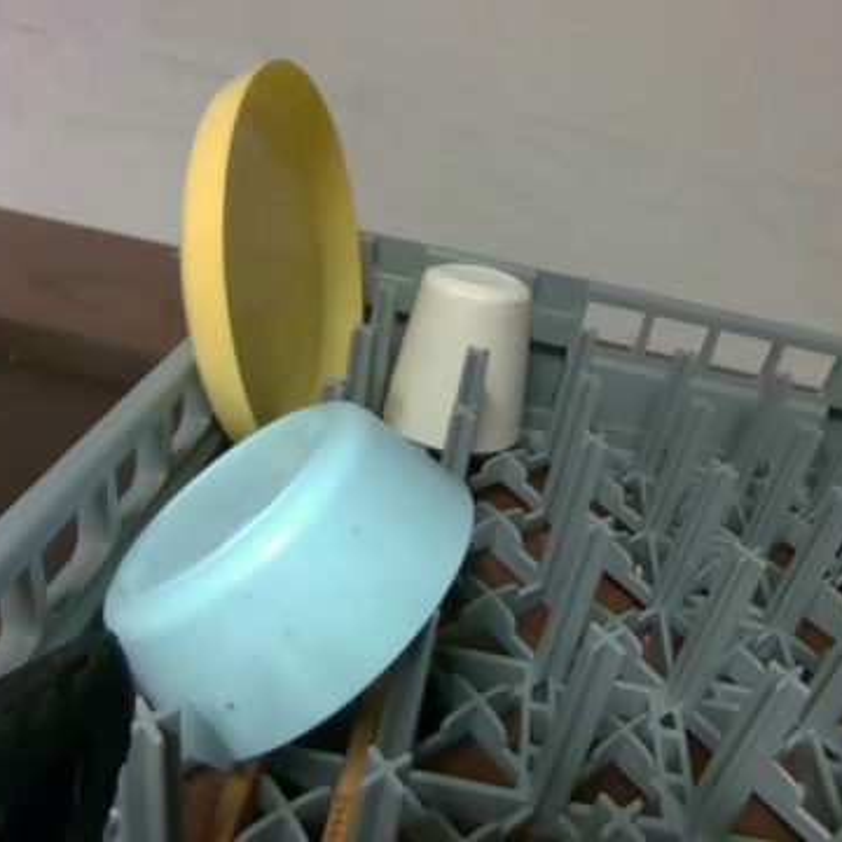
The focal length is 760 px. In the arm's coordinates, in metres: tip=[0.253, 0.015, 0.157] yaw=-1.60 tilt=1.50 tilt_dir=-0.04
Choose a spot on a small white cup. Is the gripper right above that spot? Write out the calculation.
Small white cup: pixel (473, 307)
Where the gripper would land: below the picture
Error right in the picture: about -0.001 m
Error up in the picture: about 0.288 m
Picture right, in the arm's axes = (cos(yaw), sin(yaw)) = (cos(-1.60), sin(-1.60)) = (-0.029, -1.000)
Picture up, in the arm's axes = (-sin(yaw), cos(yaw)) = (1.000, -0.029)
Move = error right * picture right + error up * picture up = -0.001 * (-0.029, -1.000) + 0.288 * (1.000, -0.029) = (0.288, -0.007) m
Target = tip + move = (0.253, 0.015) + (0.288, -0.007) = (0.541, 0.008) m
Distance to move = sqrt(0.288^2 + (-0.007)^2) = 0.288 m
Lined up (within 0.02 m)? 0.288 >= 0.02, so no
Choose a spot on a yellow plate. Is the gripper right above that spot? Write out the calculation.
Yellow plate: pixel (270, 244)
Where the gripper would land: below the picture
Error right in the picture: about -0.100 m
Error up in the picture: about 0.284 m
Picture right, in the arm's axes = (cos(yaw), sin(yaw)) = (cos(-1.60), sin(-1.60)) = (-0.029, -1.000)
Picture up, in the arm's axes = (-sin(yaw), cos(yaw)) = (1.000, -0.029)
Move = error right * picture right + error up * picture up = -0.100 * (-0.029, -1.000) + 0.284 * (1.000, -0.029) = (0.287, 0.092) m
Target = tip + move = (0.253, 0.015) + (0.287, 0.092) = (0.540, 0.107) m
Distance to move = sqrt(0.287^2 + 0.092^2) = 0.301 m
Lined up (within 0.02 m)? 0.301 >= 0.02, so no
